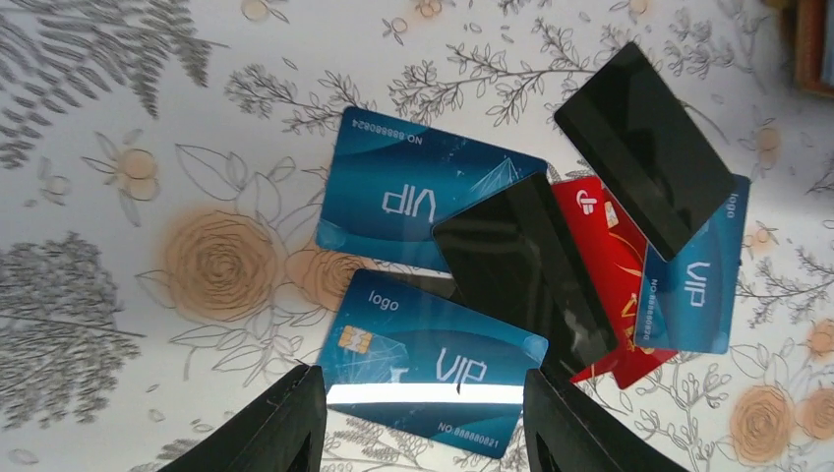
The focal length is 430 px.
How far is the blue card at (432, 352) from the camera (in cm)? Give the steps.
Real size ≈ 5.4 cm
Edge pixels: (401, 430), (453, 302)
Apparent size = √((453 − 401)² + (430 − 302)²) = 138 px
Distance from the camera = focal length × real size / apparent size = 430 × 5.4 / 138 = 16.8 cm
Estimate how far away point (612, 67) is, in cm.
18.3
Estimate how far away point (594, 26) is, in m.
0.180
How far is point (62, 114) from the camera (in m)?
0.137
